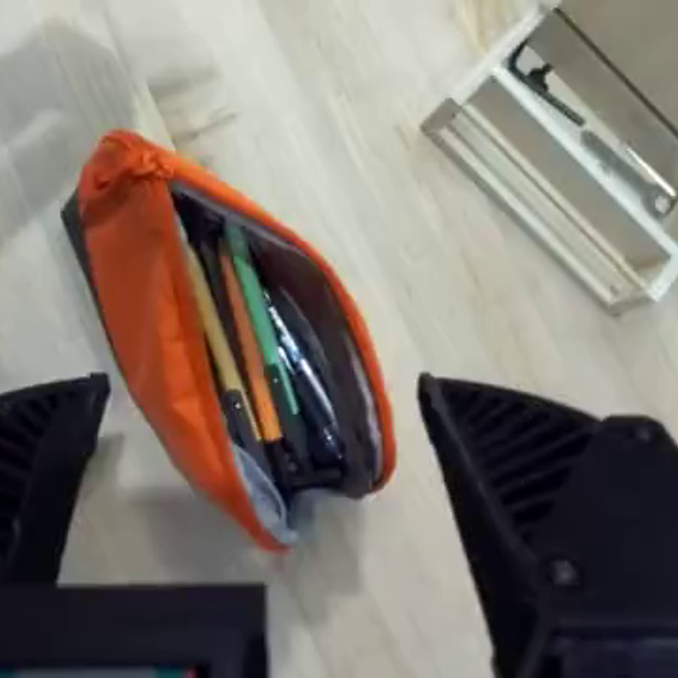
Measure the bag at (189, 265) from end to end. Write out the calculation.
True span ≈ 22.0 cm
Endpoints: (107, 134), (331, 490)
Span in the image = √((331 - 107)² + (490 - 134)²) = 421 px
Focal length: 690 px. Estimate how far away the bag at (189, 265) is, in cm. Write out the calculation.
Distance from the camera = focal length × true span / span in the image = 690 × 22.0 / 421 = 36.1 cm
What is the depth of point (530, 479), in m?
0.136
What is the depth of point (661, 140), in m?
0.465
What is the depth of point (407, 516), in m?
0.413
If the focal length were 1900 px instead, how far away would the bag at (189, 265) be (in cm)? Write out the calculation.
Distance from the camera = focal length × true span / span in the image = 1900 × 22.0 / 421 = 99.3 cm
